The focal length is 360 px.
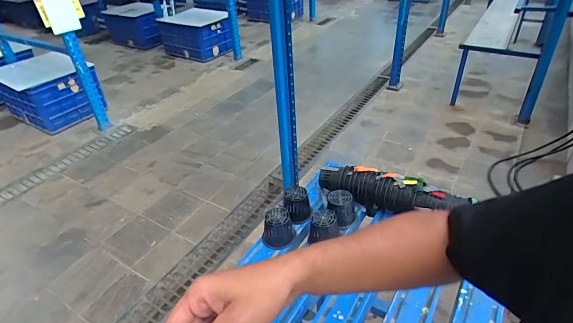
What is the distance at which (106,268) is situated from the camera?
180.0 centimetres

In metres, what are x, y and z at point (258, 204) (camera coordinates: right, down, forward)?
(-0.167, 0.262, 2.161)

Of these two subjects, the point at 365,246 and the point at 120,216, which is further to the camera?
the point at 120,216

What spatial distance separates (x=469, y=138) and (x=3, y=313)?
9.426 feet

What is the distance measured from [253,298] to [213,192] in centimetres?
195.7

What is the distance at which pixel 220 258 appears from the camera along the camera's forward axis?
1.84 m

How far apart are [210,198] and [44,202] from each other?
105.5cm

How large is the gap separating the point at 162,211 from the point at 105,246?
359mm

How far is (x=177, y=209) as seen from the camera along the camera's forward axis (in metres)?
2.16

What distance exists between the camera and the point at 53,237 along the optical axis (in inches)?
78.79

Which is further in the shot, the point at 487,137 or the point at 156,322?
the point at 487,137

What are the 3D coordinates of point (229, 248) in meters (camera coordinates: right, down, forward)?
(-0.303, 0.461, 1.886)

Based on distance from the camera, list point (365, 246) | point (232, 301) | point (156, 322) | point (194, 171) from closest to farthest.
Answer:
1. point (232, 301)
2. point (365, 246)
3. point (156, 322)
4. point (194, 171)

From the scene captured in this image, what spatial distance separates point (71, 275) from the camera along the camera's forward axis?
5.763ft

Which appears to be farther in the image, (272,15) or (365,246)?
(272,15)

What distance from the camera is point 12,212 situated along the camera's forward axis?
2188 millimetres

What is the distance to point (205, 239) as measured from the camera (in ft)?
6.42

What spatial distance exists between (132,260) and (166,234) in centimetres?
21.9

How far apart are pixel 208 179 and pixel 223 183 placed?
100 mm

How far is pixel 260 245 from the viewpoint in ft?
2.65

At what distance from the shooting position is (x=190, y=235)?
199.9 cm

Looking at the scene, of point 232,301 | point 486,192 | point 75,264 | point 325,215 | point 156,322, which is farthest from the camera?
point 486,192

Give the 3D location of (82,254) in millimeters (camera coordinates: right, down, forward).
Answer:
(-1094, 499, 1906)
